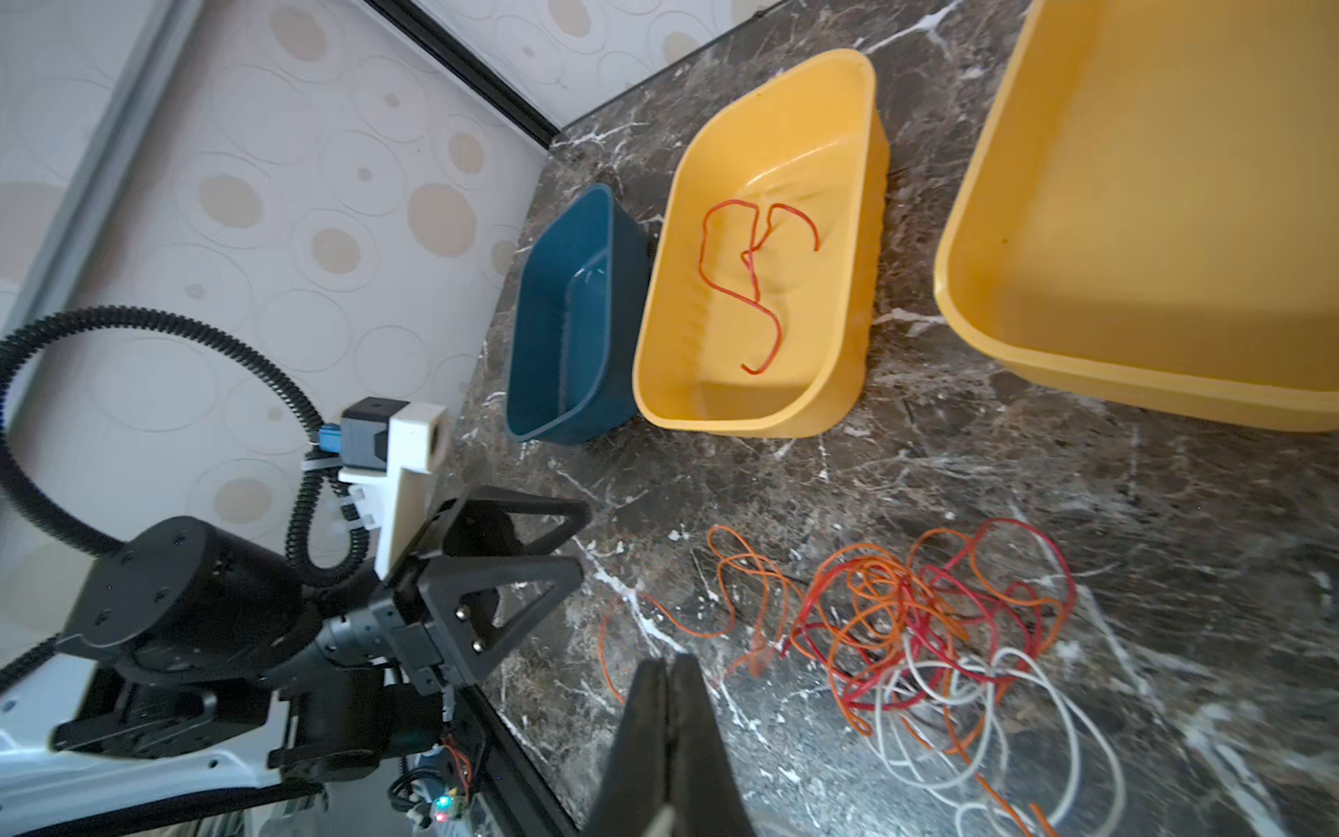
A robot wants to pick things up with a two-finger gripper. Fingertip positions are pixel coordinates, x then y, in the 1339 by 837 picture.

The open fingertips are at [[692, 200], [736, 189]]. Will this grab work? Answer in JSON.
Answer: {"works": false, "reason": "off_balance"}

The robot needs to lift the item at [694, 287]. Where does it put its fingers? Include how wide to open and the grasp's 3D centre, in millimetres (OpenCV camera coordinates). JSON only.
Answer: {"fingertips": [[842, 230], [915, 203]], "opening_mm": 42, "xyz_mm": [124, -111, 280]}

